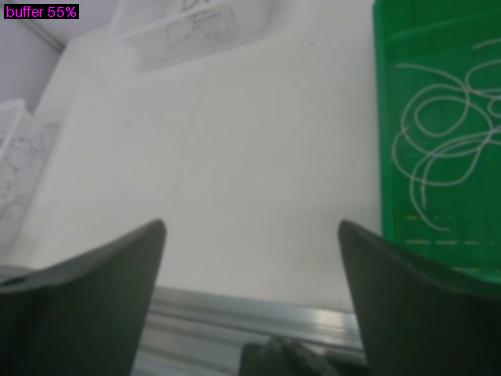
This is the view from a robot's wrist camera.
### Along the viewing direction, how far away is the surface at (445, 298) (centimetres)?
Maybe 6.6 cm.

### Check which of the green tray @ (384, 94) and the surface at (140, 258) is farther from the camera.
I'd go with the green tray @ (384, 94).

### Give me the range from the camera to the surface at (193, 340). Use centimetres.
Looks like 39.9 cm.

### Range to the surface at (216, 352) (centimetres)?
Around 38.2 cm.

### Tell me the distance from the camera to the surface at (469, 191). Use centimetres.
33.8 cm or so.

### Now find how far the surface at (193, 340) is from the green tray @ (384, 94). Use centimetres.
Around 39.3 cm, point to point.

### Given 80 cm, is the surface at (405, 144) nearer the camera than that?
yep

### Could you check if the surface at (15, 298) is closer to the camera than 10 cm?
yep

